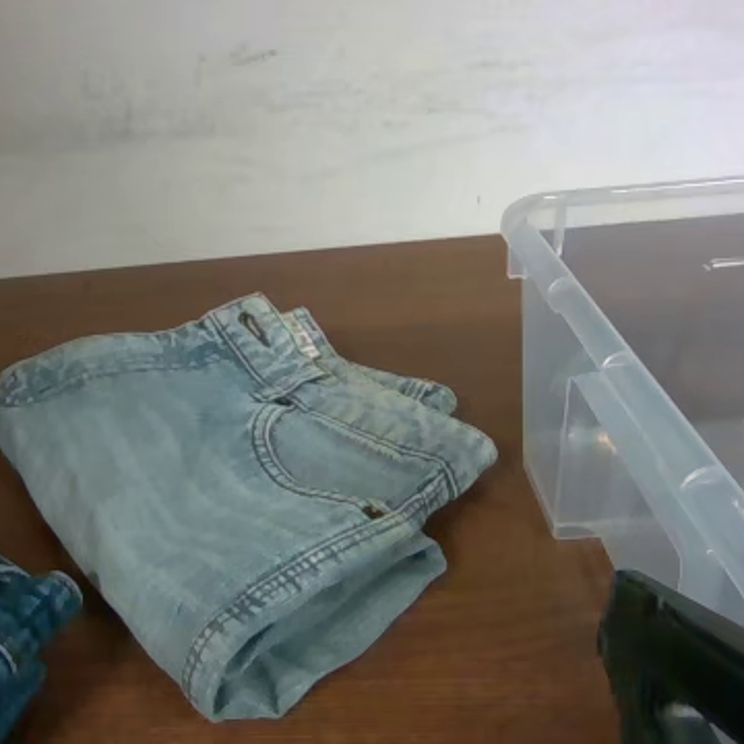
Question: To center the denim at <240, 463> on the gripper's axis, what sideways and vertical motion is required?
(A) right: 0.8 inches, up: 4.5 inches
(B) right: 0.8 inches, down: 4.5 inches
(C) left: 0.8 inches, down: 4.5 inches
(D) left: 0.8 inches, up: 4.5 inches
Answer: C

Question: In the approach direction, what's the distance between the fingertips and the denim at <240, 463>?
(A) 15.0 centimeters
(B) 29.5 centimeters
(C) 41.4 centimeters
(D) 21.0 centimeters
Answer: D

